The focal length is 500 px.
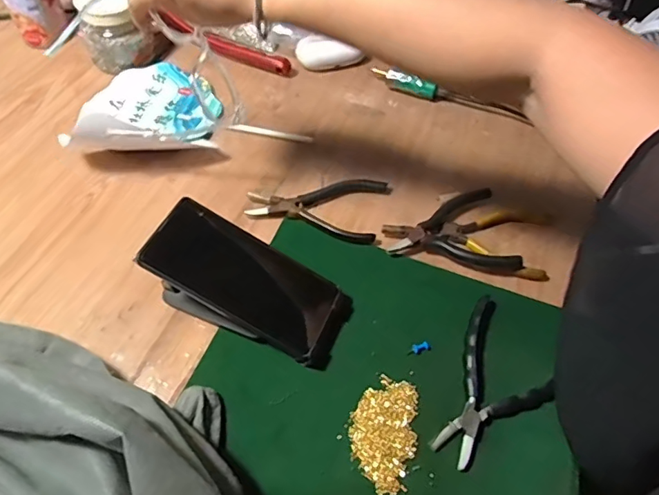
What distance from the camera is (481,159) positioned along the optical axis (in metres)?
0.58

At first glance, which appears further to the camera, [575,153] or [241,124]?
[241,124]

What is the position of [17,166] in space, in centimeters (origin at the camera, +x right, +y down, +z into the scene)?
(-34.5, -8.9, 54.8)

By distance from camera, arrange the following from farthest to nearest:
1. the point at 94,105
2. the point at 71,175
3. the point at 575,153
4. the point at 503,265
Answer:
1. the point at 94,105
2. the point at 71,175
3. the point at 503,265
4. the point at 575,153

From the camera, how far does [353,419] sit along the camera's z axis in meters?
0.40

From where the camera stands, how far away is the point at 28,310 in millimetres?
451

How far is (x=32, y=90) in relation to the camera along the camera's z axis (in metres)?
0.61

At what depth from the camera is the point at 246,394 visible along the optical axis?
0.41 m

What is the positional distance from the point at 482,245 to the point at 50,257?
1.407 feet

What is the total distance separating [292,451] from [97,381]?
15.4 cm

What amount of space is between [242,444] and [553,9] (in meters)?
0.36

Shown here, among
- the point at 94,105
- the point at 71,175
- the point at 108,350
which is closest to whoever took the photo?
the point at 108,350

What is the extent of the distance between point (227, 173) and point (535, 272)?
33.8cm

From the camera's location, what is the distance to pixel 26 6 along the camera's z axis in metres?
0.62

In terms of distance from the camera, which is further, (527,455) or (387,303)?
(387,303)

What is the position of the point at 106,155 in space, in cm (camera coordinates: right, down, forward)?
(-25.2, -10.4, 56.1)

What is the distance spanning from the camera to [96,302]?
1.506ft

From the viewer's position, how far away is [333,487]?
374 mm

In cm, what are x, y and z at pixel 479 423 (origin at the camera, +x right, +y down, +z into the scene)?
(11.9, 14.0, 39.4)

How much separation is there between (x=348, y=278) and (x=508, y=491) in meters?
0.22

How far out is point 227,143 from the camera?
0.58 meters

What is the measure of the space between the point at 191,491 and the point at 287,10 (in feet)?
1.01

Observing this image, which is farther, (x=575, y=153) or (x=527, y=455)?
(x=527, y=455)
